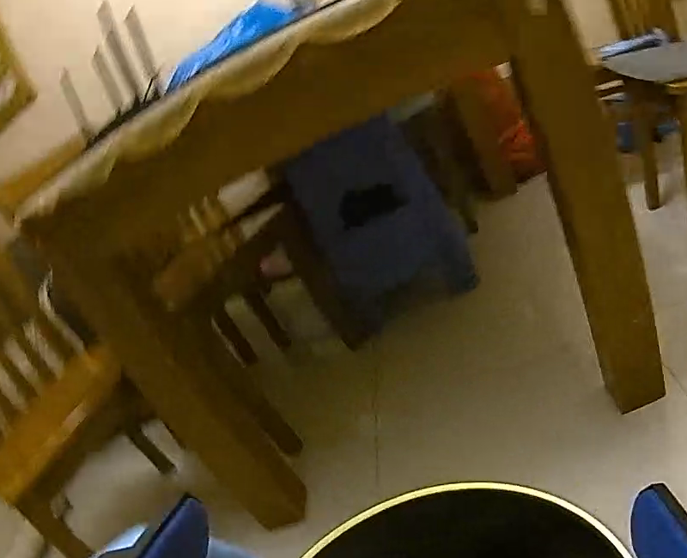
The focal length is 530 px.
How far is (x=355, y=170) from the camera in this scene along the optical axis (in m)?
1.316

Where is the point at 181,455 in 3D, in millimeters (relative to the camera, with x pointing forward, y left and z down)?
(1378, 467, 478)

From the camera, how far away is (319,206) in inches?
52.58

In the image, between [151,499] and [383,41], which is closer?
[383,41]

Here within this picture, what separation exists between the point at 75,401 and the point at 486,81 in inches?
65.08

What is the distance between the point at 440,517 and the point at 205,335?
0.779 metres

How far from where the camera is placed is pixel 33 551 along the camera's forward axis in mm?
1246

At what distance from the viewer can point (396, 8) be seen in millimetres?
554

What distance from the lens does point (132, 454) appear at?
1.526 m

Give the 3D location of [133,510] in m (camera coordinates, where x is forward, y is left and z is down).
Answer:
(1.259, 0.592, 0.602)

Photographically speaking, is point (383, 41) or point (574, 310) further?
point (574, 310)

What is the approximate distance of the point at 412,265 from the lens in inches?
54.01

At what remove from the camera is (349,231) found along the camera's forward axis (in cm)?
133.9

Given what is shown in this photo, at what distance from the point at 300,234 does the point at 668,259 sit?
3.030ft

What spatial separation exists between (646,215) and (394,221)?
0.706 meters

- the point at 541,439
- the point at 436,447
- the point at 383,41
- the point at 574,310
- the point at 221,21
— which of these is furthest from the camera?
the point at 221,21

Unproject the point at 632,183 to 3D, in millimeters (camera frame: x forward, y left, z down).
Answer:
(1478, -898, -329)

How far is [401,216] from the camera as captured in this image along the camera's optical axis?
4.368 ft

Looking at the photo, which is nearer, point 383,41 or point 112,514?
point 383,41

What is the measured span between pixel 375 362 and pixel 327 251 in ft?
1.018

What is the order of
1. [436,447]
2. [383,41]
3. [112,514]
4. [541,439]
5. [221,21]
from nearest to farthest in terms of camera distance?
[383,41], [541,439], [436,447], [112,514], [221,21]

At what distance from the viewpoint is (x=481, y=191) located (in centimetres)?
193.1

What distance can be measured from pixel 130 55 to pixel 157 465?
1.677 meters
